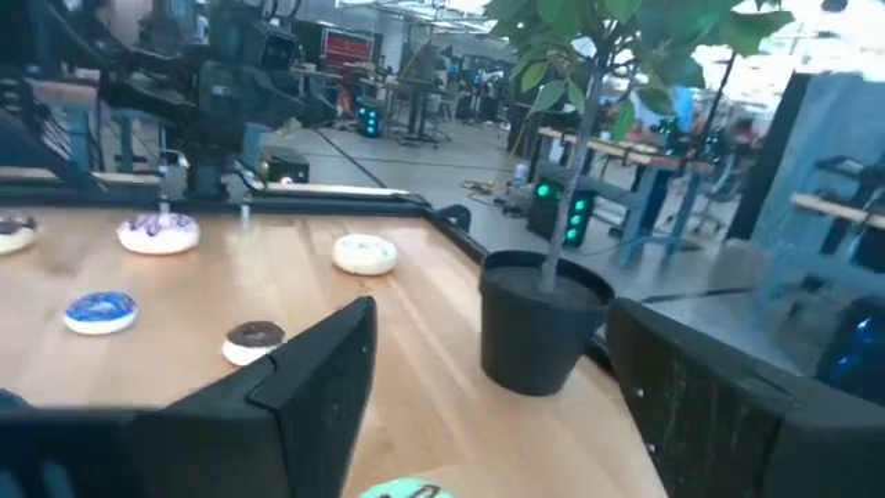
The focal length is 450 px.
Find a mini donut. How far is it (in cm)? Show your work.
Position in the image: (256, 336)
Endpoints: (224, 356), (276, 325)
Apparent size = √((276 - 224)² + (356 - 325)²) = 61 px
Real size ≈ 4.9 cm
Distance from the camera = focal length · real size / apparent size = 450 · 4.9 / 61 = 36.1 cm
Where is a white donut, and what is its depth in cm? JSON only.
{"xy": [17, 223], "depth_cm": 48.4}
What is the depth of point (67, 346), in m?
0.354
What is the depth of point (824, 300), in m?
3.807
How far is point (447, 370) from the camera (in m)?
0.415
